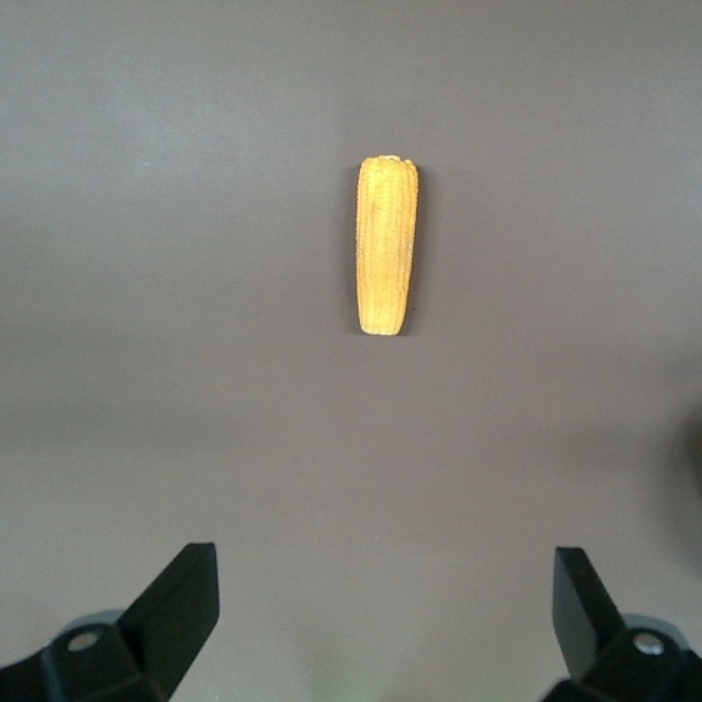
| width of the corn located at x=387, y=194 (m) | 0.047 |
